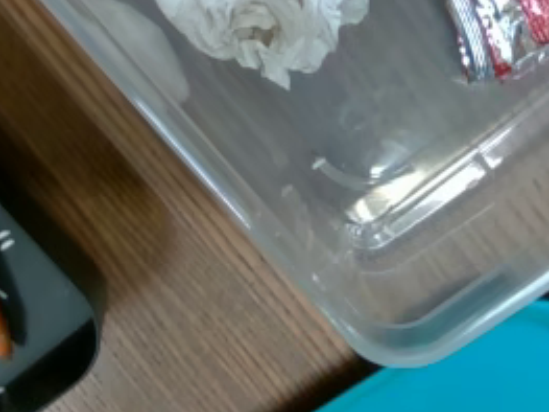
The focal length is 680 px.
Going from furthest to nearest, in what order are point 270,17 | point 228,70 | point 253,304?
1. point 253,304
2. point 228,70
3. point 270,17

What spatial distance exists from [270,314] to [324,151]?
73 millimetres

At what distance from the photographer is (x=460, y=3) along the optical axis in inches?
9.34

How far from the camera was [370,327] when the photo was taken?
17.7cm

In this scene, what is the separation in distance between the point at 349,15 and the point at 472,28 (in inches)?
1.70

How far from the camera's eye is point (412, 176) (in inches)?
10.53

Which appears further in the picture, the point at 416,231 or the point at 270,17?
the point at 416,231

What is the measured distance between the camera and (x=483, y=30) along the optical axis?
0.771 feet

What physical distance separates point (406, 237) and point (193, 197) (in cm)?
8.7

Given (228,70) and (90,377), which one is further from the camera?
(90,377)

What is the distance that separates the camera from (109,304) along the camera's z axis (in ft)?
0.934

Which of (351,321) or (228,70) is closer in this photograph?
(351,321)

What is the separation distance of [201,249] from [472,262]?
0.368ft

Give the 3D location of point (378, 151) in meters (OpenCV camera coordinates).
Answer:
(0.041, -0.021, 0.265)

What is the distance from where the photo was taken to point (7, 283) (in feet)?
0.918

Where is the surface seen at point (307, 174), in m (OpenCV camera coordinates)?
(0.013, -0.012, 0.267)

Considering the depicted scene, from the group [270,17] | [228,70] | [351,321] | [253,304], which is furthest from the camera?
[253,304]

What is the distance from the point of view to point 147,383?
0.960 feet

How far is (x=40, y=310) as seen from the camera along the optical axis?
28.2 centimetres

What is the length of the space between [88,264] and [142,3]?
0.347ft

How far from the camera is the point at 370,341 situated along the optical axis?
17.3cm

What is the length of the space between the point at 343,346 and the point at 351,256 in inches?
1.62

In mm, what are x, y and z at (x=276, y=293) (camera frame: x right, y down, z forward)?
(1, 37, 283)
